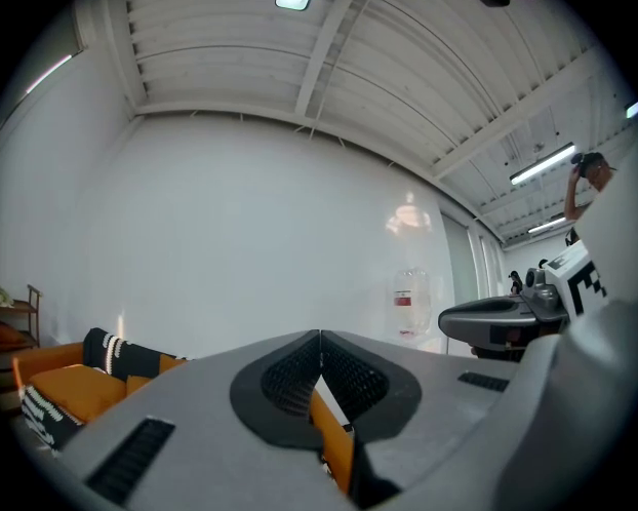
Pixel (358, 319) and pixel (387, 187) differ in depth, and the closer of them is pixel (358, 319).
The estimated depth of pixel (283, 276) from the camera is 1002 mm.
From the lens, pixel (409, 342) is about 887 mm away.
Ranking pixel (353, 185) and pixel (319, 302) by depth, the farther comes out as pixel (353, 185).
